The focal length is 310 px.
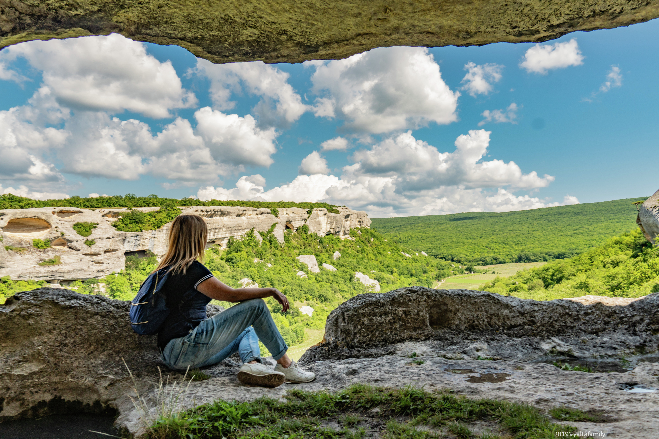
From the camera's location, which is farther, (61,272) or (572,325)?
(61,272)

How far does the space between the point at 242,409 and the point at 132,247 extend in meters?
22.8

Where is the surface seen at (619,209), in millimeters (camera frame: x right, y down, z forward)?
(51416, -1790, 55375)

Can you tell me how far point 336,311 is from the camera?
153 inches

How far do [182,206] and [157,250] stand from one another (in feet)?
15.2

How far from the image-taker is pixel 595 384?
2.39 m

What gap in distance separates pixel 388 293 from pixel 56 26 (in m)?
4.71

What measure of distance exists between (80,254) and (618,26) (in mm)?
23065

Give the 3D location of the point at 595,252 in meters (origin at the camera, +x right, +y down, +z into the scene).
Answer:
(9.82, 1.21, 11.53)

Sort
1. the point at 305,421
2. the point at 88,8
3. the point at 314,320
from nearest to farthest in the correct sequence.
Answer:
the point at 305,421
the point at 88,8
the point at 314,320

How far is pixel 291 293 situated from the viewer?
86.6 ft

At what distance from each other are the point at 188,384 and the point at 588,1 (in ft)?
16.6

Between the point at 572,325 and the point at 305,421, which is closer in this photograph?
the point at 305,421

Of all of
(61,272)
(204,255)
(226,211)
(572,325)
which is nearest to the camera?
(204,255)

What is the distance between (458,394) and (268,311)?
1678mm

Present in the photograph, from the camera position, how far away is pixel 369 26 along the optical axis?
3469 millimetres

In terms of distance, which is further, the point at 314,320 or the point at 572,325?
the point at 314,320

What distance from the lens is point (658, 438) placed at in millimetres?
1466

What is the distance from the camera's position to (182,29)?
3461mm

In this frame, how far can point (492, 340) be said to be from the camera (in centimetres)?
372

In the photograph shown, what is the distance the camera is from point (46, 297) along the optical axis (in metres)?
3.06

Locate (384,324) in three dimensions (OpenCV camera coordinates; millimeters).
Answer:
(670, 1270, 3781)

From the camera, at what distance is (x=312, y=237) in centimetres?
3756
